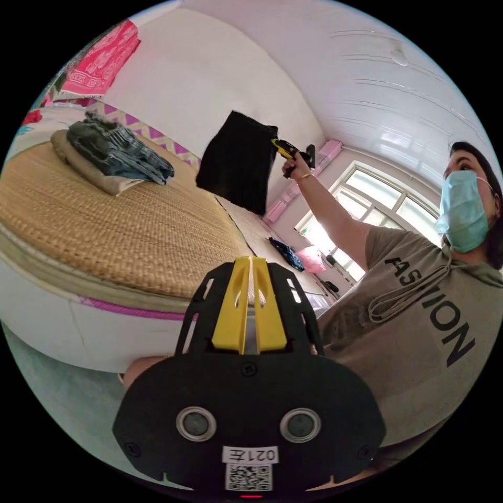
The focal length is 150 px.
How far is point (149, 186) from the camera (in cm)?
40.9
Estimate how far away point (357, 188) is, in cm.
211.1
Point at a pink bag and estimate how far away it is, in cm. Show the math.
Position in the image: (312, 259)
Edge pixels: (305, 247), (317, 272)
Apparent size = sqrt((317 - 305)**2 + (272 - 247)**2) = 28 px
Physical size ~ 32.7 cm
Depth = focal length * physical size / apparent size = 150 * 32.7 / 28 = 175.2 cm
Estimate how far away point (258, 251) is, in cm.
79.1
